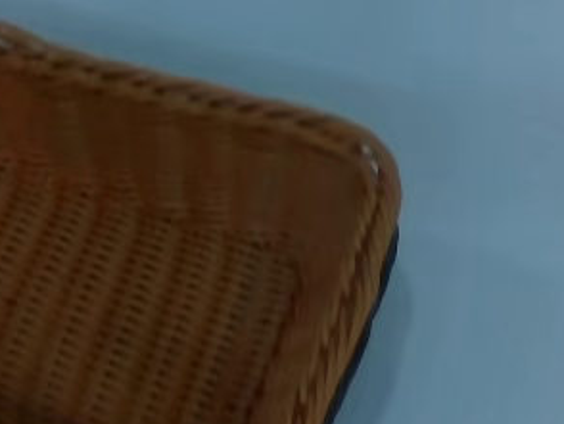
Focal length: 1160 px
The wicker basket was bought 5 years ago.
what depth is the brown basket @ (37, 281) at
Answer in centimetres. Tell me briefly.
The distance from the camera to the brown basket @ (37, 281) is 58.4 centimeters.

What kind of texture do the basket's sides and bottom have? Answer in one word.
Woven

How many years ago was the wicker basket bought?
5 years ago

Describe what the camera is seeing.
The photo shows part of a brown wicker basket with a rounded corner and a braided-looking rim. It rests on a plain light blue surface, and the inside that is in view looks empty. A dark edge shows along the outside of the basket on the right.

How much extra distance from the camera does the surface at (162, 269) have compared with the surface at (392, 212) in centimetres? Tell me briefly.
The depth of the surface at (162, 269) exceeds that of the surface at (392, 212) by 10.5 centimeters.

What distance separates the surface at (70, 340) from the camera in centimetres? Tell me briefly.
Looking through the camera, the surface at (70, 340) is about 57.1 centimeters away.

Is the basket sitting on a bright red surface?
No, the surface around the basket is blue.

